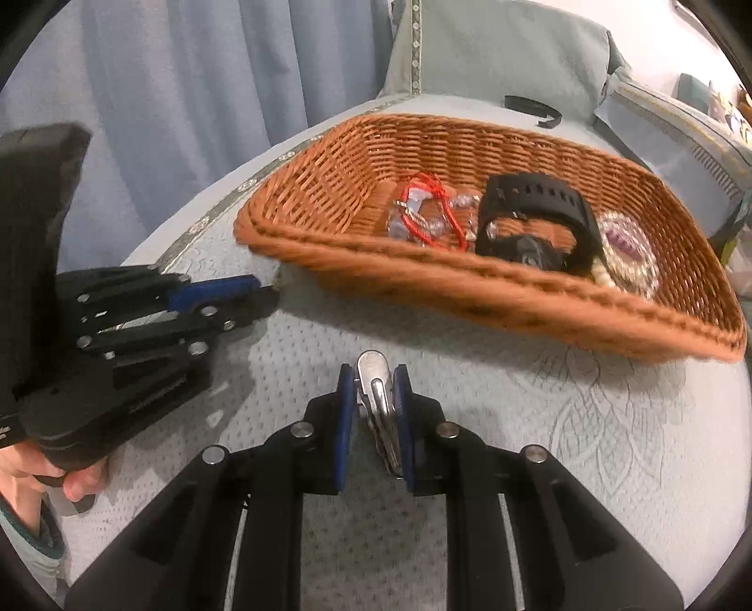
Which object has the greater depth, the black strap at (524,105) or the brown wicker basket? The black strap.
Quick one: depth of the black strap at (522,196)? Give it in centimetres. Around 9.6 centimeters.
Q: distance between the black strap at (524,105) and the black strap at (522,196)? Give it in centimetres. Around 83.6 centimeters.
